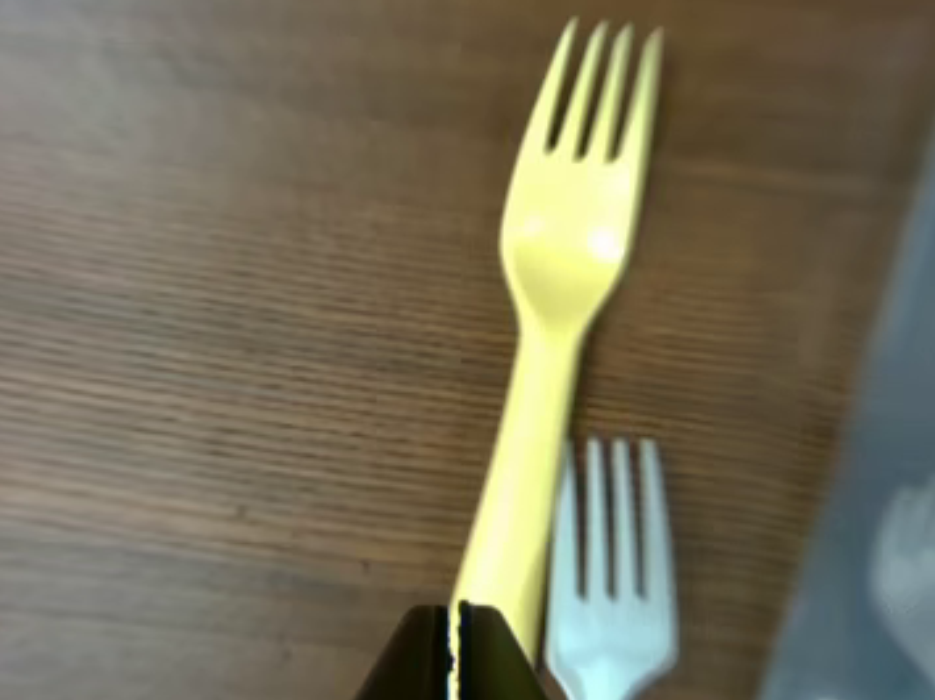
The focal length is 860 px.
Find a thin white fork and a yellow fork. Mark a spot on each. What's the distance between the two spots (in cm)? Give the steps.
Thin white fork: pixel (609, 648), depth ≈ 18.6 cm
Yellow fork: pixel (575, 196), depth ≈ 16.7 cm
Difference across the image ≈ 9.6 cm
Depth difference = 18.6 − 16.7 = 1.9 cm
Distance = √(difference across the image² + depth difference²) = √(9.6² + 1.9²) = 9.8 cm
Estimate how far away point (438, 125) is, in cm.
16.9
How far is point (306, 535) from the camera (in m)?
0.191
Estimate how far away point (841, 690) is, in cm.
20.1
